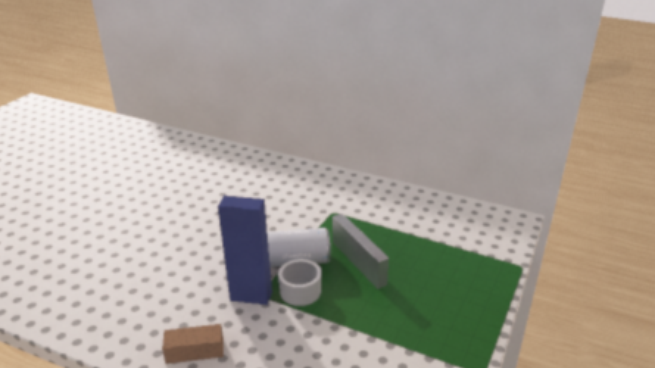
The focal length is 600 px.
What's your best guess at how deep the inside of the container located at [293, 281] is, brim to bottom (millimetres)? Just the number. 30
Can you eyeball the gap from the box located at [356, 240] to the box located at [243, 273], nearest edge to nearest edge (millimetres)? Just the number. 135
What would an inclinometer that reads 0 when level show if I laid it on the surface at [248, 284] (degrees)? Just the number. 90
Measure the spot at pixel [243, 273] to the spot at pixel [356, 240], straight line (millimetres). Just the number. 175
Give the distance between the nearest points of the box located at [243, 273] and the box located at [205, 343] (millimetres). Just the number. 69
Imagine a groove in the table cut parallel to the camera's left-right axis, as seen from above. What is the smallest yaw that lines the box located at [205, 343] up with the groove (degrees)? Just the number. 8
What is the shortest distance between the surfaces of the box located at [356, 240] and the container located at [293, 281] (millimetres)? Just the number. 68
